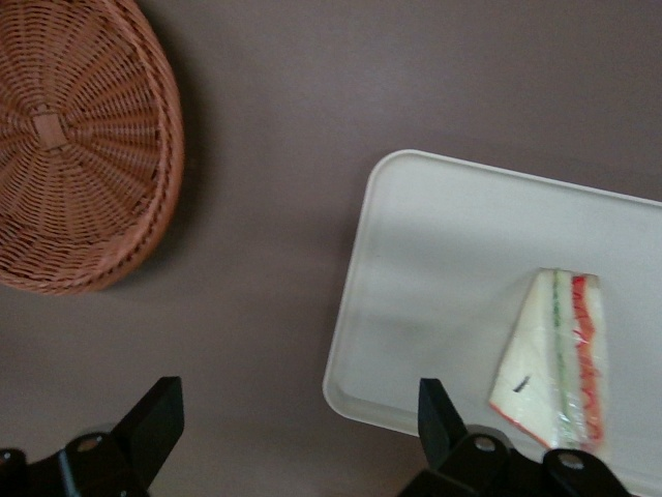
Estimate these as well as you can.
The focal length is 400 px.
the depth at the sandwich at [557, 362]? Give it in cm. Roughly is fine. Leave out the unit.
36

